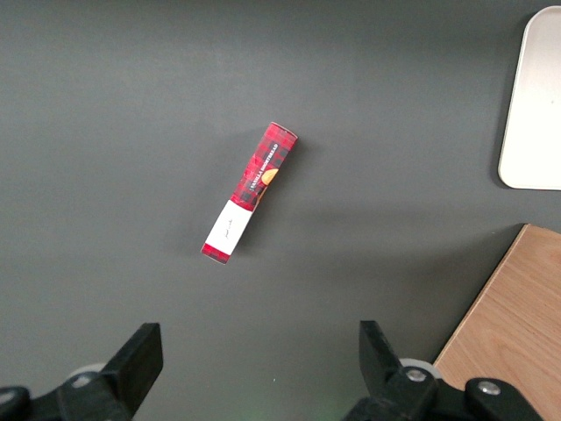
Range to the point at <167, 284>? 591 millimetres
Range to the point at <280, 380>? 646 millimetres
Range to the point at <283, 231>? 572 millimetres
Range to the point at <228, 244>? 494 millimetres
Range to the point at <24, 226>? 562 millimetres
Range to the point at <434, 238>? 579 millimetres
